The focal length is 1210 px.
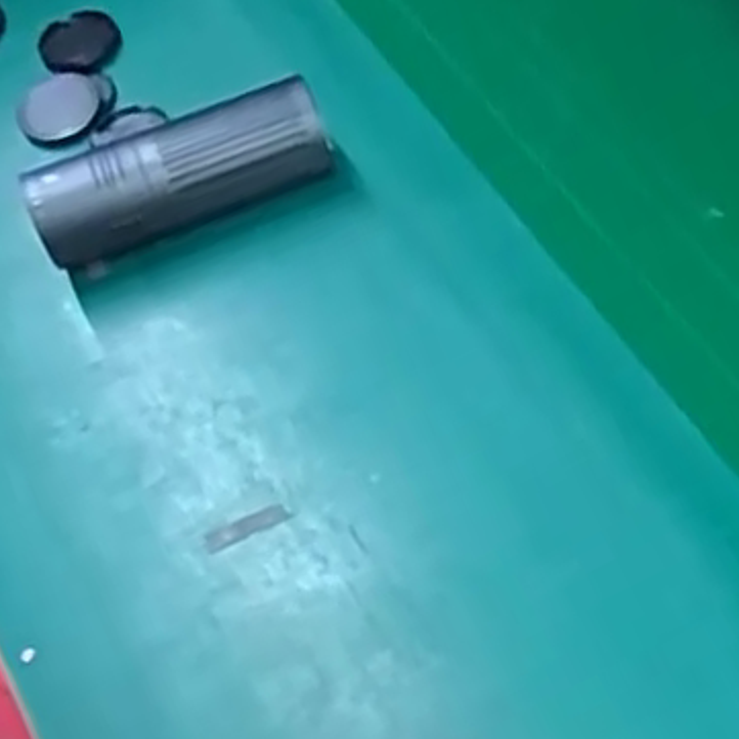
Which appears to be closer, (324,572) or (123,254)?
(324,572)

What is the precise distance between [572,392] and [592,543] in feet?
0.266

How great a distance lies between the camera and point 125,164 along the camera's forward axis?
0.665 metres

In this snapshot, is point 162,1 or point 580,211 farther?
point 162,1

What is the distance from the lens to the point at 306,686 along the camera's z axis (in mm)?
554

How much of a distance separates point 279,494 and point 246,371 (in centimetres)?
7.4

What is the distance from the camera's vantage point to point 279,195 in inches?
27.50

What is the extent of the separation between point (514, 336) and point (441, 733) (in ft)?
0.685

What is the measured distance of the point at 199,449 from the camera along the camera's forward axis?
2.073 feet

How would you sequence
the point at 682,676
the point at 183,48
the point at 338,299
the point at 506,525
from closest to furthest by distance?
the point at 682,676, the point at 506,525, the point at 338,299, the point at 183,48

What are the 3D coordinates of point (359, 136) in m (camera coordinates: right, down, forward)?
(-0.006, -0.129, 0.695)

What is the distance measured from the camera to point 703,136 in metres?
0.676

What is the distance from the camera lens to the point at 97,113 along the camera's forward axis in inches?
29.76

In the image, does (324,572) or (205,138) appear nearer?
(324,572)

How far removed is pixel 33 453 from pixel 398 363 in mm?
198

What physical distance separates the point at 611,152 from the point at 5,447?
14.46 inches

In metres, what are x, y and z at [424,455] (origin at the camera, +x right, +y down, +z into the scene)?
(0.028, 0.044, 0.609)

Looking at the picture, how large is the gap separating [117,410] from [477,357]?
194 mm

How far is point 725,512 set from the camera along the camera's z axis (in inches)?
22.31

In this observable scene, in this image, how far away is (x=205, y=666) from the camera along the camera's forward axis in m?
0.565

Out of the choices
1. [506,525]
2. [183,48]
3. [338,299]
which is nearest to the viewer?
[506,525]

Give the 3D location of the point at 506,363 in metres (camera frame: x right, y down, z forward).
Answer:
(0.070, -0.003, 0.624)

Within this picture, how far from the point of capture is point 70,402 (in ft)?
2.157
